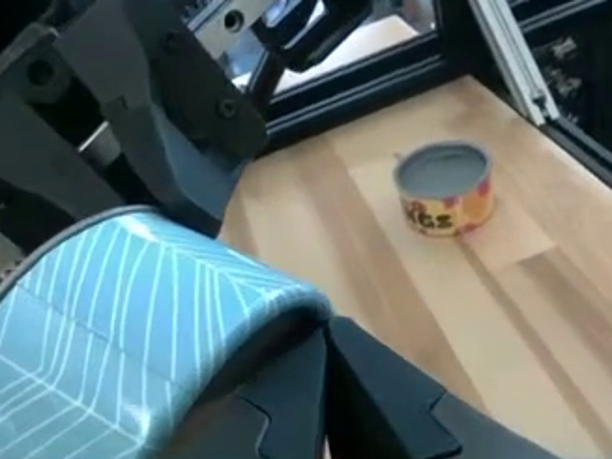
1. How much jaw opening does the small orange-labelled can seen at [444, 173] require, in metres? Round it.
About 0.06 m
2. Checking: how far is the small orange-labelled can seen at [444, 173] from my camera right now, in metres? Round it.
About 0.40 m
